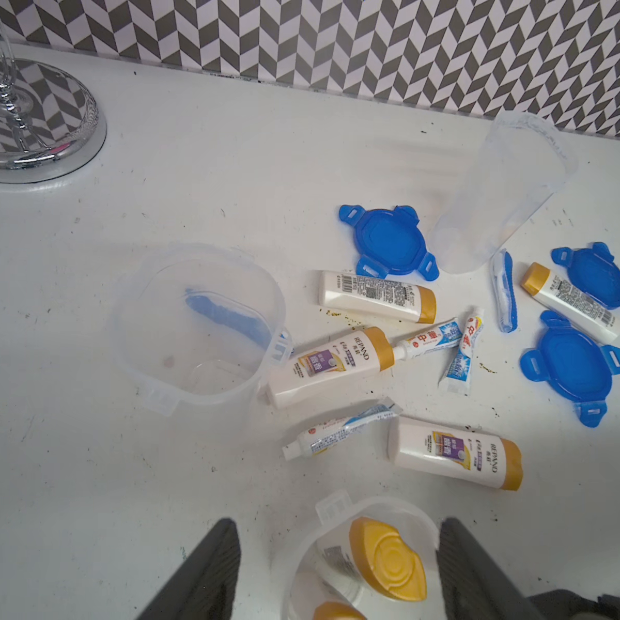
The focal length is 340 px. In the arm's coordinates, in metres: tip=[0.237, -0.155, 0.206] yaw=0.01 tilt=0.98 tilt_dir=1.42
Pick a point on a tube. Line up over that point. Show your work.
Tube: at (324, 435)
Spot straight below the gripper: (261, 531)
Offset right in the image ≈ 0.046 m
Offset up in the image ≈ 0.066 m
Image right, in the arm's axes = (cos(yaw), sin(yaw)) = (cos(0.01), sin(0.01)) = (1.000, 0.010)
Image up, in the arm's axes = (-sin(yaw), cos(yaw)) = (-0.010, 1.000)
Move = offset right × image right + offset up × image up = 0.046 × (1.000, 0.010) + 0.066 × (-0.010, 1.000) = (0.045, 0.066) m
New position = tip + move = (0.237, -0.155) + (0.045, 0.066) = (0.282, -0.089) m
Distance to move = √(0.045² + 0.066²) = 0.080 m
Already lined up (within 0.02 m)? 0.080 ≥ 0.02, so no
